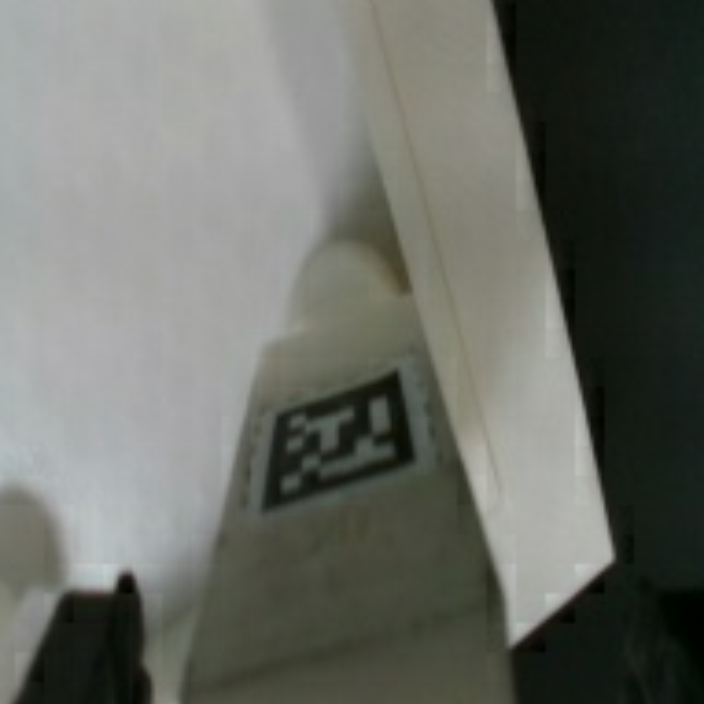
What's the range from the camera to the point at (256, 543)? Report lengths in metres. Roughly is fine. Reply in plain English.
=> Seen from the camera, the point at (256, 543) lies at a depth of 0.07 m.
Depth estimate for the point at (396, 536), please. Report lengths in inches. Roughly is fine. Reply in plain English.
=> The z-distance from the camera to the point at (396, 536) is 3 in.
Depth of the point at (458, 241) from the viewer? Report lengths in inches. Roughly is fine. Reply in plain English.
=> The depth of the point at (458, 241) is 5 in.
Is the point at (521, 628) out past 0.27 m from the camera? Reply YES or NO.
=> NO
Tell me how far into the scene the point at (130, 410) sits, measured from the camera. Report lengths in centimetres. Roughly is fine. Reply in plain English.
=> In this image, the depth of the point at (130, 410) is roughly 15 cm.
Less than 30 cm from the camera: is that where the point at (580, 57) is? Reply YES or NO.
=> YES
